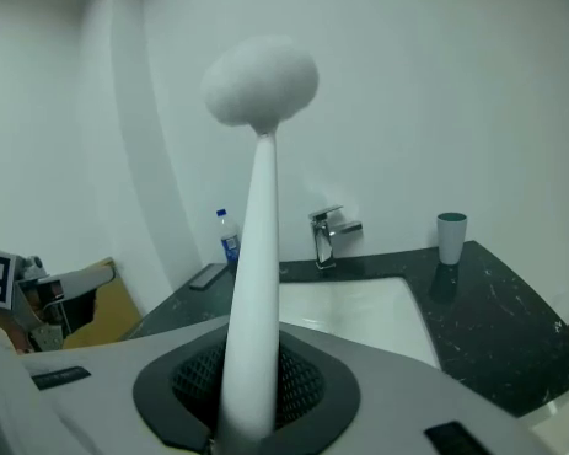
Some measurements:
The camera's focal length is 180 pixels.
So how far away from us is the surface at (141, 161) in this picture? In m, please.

roughly 0.551 m

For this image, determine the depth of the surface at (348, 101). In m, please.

roughly 0.521 m

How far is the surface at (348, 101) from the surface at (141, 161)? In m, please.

roughly 0.760 m

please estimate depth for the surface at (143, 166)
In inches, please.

roughly 21.9 in

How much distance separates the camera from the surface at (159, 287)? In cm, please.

roughly 65.8 cm

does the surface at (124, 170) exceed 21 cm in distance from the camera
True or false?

true

